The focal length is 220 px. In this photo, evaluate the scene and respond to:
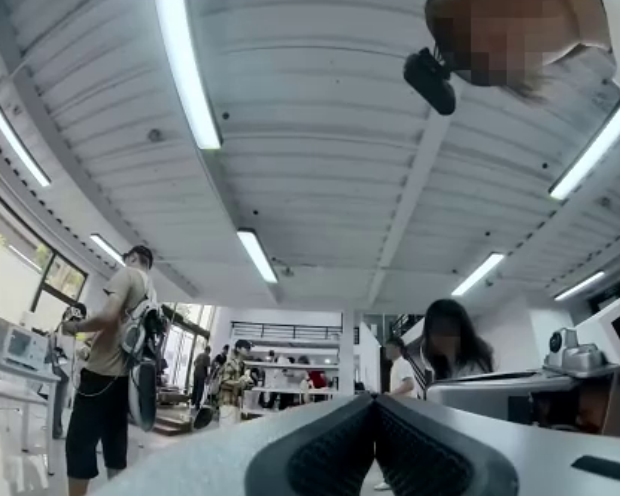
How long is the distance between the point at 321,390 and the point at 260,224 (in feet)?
8.99

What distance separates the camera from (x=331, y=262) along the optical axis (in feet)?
11.84

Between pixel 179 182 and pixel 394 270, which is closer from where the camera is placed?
pixel 179 182

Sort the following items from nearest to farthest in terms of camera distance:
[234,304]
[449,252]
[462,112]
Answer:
[462,112]
[449,252]
[234,304]

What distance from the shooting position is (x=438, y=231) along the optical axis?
2.62 metres

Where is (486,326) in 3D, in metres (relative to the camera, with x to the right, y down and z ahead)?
(4.103, 1.791, 3.995)

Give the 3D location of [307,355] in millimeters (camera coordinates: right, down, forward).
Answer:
(-109, 2017, 4017)

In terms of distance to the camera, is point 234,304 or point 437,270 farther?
point 234,304

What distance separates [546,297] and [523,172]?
3.84 m

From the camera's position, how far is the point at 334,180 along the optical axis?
232.2 centimetres

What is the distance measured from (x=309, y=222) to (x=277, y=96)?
4.958 feet

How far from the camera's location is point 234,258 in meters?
3.79

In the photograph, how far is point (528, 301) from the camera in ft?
10.36

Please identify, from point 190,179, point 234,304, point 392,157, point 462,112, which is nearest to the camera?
point 462,112

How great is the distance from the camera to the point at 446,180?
2.02 m

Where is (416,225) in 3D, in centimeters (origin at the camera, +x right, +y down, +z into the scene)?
(131.0, -31.5, 261.9)

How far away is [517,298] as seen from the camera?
3.37 m

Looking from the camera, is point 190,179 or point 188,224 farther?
point 188,224

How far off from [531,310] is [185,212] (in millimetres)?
6307

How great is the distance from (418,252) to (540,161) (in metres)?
1.98

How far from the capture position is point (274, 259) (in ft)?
12.18

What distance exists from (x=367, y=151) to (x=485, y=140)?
1086mm

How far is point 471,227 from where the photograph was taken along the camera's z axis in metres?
2.44
